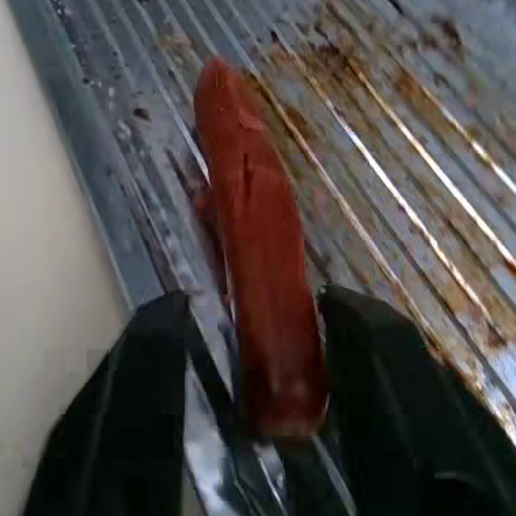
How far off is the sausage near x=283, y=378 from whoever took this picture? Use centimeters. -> It's about 9.0 cm away.
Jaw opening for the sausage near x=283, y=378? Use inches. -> 0.6 in or so.
